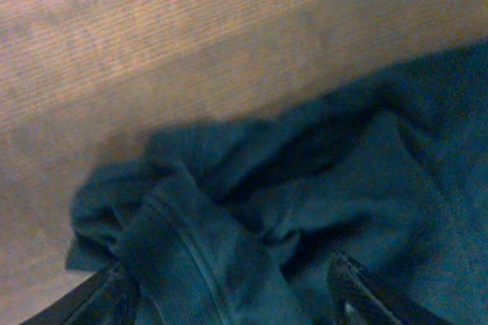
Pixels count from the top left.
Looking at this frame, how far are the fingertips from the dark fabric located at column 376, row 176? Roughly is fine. ~0.08 metres
